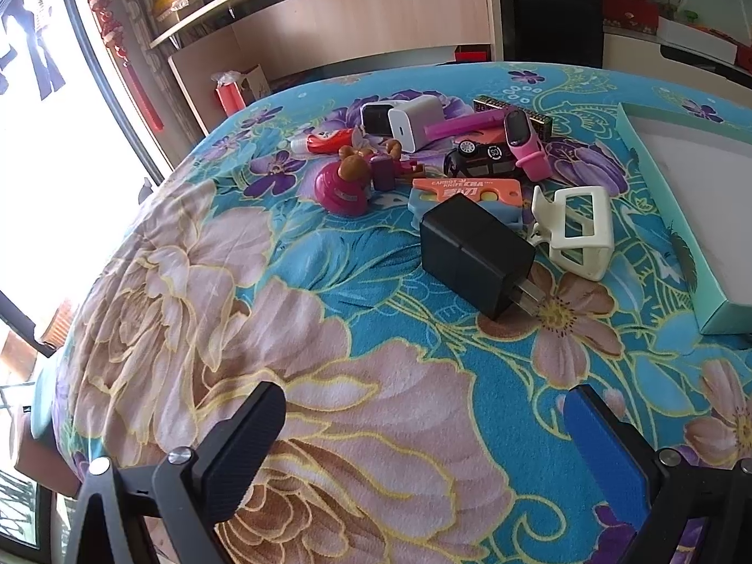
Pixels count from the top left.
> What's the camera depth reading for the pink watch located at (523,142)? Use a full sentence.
The distance between the camera and the pink watch located at (523,142) comes out to 0.196 metres.
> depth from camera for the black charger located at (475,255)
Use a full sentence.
Looking through the camera, the black charger located at (475,255) is about 0.146 metres away.
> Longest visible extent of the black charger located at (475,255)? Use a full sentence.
Based on the photo, the length of the black charger located at (475,255) is estimated at 0.068 metres.
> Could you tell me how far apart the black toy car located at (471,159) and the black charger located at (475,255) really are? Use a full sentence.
The actual distance between the black toy car located at (471,159) and the black charger located at (475,255) is close to 0.098 metres.
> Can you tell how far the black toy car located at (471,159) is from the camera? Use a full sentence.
The black toy car located at (471,159) appears at a camera distance of 0.212 metres.
